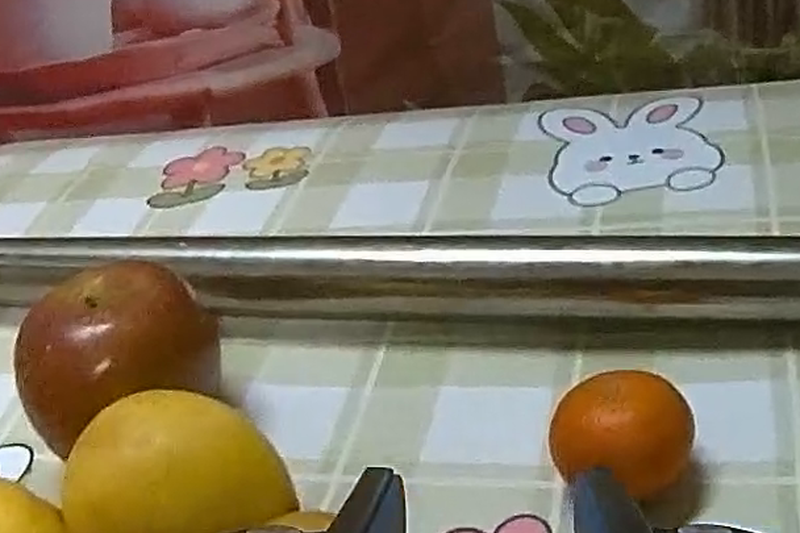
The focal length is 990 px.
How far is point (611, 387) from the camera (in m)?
0.251
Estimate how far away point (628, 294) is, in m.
0.299
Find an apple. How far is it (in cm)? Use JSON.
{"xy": [117, 353], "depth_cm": 26.5}
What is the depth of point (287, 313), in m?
0.338
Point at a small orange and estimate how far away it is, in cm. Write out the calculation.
Pixel: (620, 428)
Opposite edges: (553, 411), (692, 451)
Apparent span = sqrt((692 - 553)^2 + (451 - 411)^2) = 145 px
Actual span ≈ 3.7 cm
Depth = focal length * actual span / apparent span = 990 * 3.7 / 145 = 25.3 cm
